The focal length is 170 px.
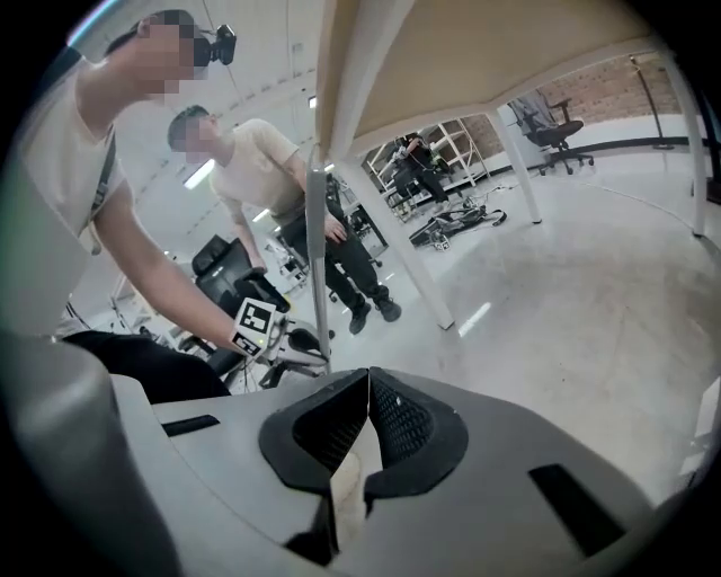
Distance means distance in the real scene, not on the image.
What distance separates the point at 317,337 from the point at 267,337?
10.5 centimetres

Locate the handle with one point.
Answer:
(319,247)

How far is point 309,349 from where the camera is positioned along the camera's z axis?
327mm

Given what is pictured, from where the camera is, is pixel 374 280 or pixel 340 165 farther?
pixel 374 280

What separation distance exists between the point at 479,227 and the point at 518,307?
2.937 feet

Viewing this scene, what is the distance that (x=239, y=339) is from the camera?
0.241 meters

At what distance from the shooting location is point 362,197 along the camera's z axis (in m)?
0.458

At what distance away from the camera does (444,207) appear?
7.370 feet

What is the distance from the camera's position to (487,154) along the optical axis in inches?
86.39

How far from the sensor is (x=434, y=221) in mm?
1360

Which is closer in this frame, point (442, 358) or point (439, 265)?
point (442, 358)

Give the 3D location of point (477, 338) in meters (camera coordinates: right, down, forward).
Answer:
(0.375, 0.173, 0.493)

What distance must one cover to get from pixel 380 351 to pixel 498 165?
3590 mm

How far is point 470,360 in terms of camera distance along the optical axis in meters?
0.452

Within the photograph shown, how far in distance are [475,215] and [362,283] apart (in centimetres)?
104.3

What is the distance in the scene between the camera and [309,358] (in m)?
0.304

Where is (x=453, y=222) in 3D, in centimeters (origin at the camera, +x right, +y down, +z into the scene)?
(71.4, -51.0, 122.6)

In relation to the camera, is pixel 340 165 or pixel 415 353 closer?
pixel 340 165
